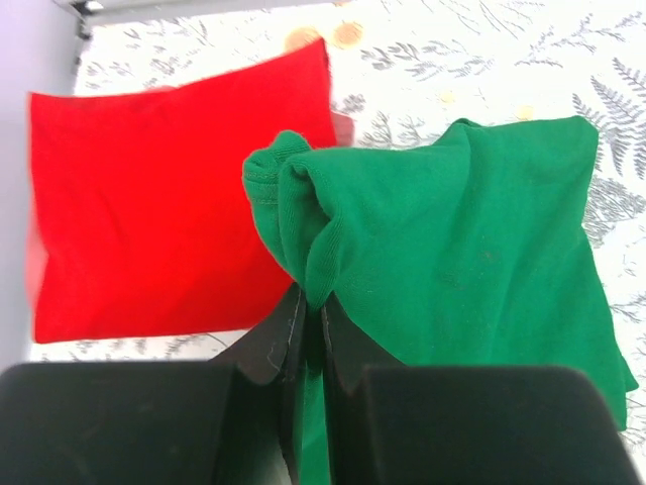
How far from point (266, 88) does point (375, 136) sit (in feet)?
0.307

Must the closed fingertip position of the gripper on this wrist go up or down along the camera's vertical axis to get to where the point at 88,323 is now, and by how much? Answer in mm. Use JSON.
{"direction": "down", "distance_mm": 41}

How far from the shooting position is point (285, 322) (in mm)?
104

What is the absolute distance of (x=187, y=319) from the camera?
0.923 ft

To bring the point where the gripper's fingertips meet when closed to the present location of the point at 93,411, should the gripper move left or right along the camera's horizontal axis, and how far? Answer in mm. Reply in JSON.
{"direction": "left", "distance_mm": 16}

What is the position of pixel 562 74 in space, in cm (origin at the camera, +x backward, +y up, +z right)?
(-29.2, 12.8, 18.5)

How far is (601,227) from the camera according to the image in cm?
27.0

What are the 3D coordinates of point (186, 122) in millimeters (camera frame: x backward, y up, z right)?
(-307, 96, -100)

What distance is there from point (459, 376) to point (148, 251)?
0.292 meters

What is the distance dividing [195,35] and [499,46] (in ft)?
0.906

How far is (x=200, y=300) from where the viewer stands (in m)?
0.280

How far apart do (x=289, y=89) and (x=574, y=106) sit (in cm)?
20.9

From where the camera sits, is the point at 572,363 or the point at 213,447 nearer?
the point at 213,447

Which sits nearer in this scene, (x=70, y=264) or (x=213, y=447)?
(x=213, y=447)

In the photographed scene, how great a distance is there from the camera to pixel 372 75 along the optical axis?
329 millimetres

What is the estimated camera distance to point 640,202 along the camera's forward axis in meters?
0.266

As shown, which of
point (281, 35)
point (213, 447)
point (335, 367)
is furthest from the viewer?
point (281, 35)

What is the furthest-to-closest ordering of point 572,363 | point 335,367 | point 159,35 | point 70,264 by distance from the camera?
point 159,35, point 70,264, point 572,363, point 335,367

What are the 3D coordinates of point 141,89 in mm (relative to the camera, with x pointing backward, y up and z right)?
(-388, 155, -171)

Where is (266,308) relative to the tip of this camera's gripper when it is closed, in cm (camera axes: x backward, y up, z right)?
(-12.1, -2.4, -3.1)

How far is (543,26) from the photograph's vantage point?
300 mm

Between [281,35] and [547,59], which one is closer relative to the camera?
[547,59]

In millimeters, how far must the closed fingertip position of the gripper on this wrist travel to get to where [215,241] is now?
154

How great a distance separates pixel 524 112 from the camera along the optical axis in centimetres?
29.4

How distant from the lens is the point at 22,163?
1.327ft

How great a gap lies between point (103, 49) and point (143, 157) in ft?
0.627

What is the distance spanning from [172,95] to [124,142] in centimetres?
5.4
